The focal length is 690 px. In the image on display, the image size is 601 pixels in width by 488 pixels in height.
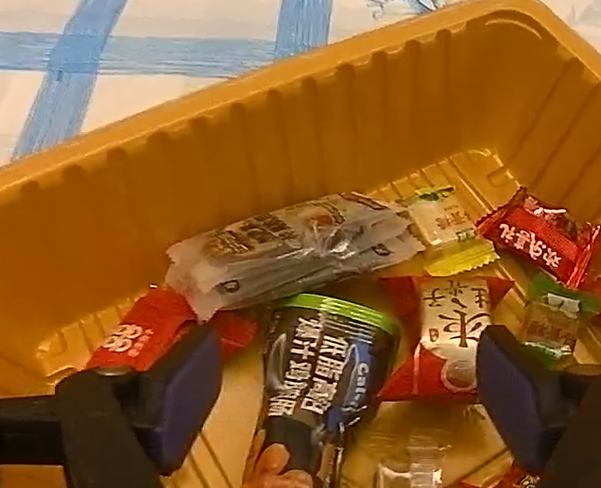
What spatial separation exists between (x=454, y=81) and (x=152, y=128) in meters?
0.130

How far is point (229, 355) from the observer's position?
0.808ft

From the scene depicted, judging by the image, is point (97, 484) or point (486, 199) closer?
point (97, 484)

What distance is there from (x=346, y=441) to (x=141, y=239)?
102 millimetres

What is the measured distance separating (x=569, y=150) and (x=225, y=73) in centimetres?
16.8

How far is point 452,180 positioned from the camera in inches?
11.81

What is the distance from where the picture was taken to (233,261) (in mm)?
233

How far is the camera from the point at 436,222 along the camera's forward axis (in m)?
0.272

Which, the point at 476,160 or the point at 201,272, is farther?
the point at 476,160

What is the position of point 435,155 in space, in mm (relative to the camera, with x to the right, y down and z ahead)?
(60, -39, 302)

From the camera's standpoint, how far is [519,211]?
0.271m

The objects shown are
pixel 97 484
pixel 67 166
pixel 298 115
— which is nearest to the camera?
pixel 97 484

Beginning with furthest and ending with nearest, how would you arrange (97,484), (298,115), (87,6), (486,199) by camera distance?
(87,6)
(486,199)
(298,115)
(97,484)

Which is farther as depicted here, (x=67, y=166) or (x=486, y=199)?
(x=486, y=199)

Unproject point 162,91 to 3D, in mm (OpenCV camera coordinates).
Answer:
(-67, -73, 325)

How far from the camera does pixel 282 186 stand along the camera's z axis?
0.269m

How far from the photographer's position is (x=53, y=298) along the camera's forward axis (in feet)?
0.805

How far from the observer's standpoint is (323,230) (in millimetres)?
243

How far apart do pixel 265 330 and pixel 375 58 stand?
0.109 m

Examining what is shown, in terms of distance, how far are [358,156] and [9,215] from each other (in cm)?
13.8

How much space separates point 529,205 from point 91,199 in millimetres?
170

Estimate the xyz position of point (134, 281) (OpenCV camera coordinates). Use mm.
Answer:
(-63, 15, 260)

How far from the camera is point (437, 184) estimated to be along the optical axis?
29.9 cm
